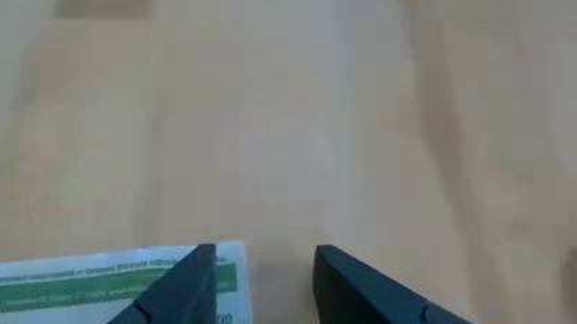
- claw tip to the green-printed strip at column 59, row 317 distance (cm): 4.9
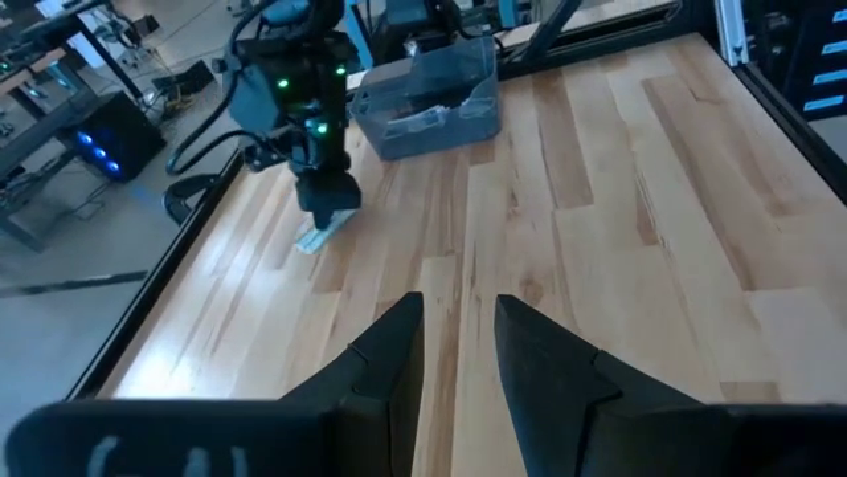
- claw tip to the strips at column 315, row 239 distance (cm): 43.5
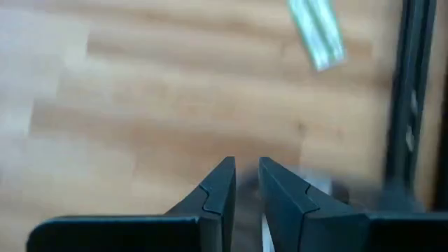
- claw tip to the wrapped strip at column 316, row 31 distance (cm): 20.7
